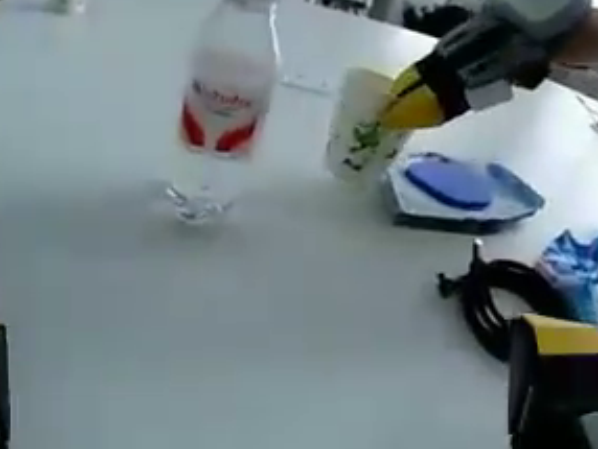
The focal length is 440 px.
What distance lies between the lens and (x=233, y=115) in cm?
24.7

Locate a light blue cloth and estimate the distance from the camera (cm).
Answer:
[454, 186], 43.6 cm

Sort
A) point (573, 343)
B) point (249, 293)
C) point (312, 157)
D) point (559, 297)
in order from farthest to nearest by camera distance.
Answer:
1. point (312, 157)
2. point (559, 297)
3. point (249, 293)
4. point (573, 343)

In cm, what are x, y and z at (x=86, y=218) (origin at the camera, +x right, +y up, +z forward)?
(-14.0, 0.0, 27.1)

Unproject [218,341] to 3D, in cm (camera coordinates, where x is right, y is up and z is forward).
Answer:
(-4.3, -6.6, 23.8)

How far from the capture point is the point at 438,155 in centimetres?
50.7

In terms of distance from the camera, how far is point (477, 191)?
1.456 feet

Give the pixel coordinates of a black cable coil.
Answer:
(496, 305)

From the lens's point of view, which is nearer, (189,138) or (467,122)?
(189,138)

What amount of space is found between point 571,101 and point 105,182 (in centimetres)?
143.0

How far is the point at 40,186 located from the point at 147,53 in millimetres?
295

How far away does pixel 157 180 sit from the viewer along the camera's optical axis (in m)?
0.326

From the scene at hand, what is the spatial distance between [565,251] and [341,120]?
29.4 cm

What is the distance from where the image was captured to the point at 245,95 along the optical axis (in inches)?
9.46

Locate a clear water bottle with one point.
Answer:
[228,97]

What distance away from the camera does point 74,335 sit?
207 millimetres

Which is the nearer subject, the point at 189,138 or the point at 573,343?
the point at 573,343

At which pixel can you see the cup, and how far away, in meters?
(362,124), 0.324 meters

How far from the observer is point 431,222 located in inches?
15.74

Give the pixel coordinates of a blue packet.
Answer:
(576, 260)

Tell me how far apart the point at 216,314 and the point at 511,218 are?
32.4 centimetres

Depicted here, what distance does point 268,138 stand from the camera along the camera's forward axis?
425 mm
